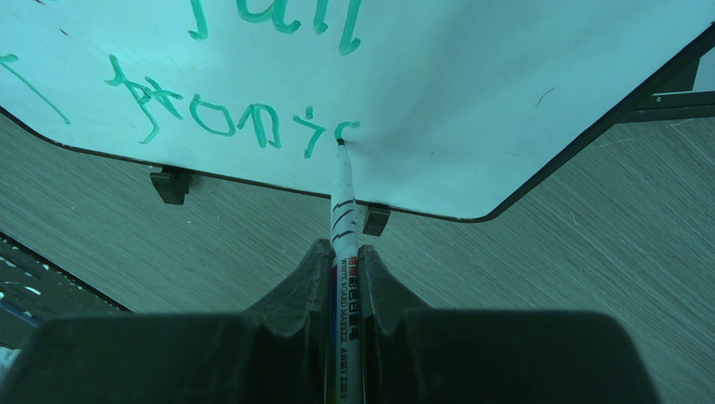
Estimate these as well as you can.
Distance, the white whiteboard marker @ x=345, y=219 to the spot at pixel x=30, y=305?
34.0 centimeters
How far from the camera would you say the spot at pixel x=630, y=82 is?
11.2 centimeters
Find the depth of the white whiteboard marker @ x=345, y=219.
13.7 centimeters
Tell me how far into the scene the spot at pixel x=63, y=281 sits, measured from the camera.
30.5 centimeters
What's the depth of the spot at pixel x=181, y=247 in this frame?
28.9 centimeters
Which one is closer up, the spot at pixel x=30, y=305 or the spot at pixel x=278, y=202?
the spot at pixel x=278, y=202
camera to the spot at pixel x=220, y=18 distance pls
11.7 centimeters
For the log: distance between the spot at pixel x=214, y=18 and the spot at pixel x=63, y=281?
30.1 centimeters
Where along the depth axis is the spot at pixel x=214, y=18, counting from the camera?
11.7 centimeters
